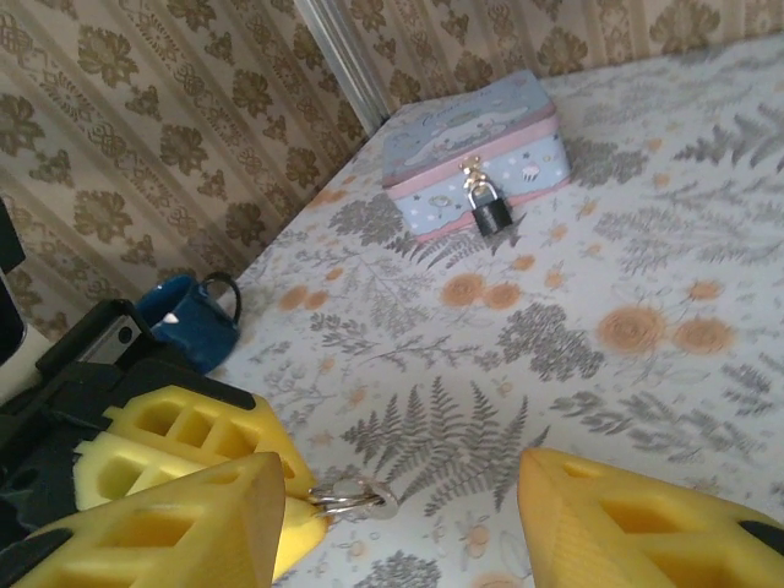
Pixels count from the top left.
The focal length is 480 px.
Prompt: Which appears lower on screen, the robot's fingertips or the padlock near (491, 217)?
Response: the robot's fingertips

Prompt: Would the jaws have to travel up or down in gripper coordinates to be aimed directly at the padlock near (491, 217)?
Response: down

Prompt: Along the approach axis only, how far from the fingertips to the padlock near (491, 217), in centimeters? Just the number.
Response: 36.9

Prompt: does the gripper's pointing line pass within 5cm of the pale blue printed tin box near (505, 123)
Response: no

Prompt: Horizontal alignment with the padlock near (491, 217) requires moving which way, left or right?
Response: right

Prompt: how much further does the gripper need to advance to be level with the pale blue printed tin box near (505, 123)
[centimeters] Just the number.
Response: 40.0

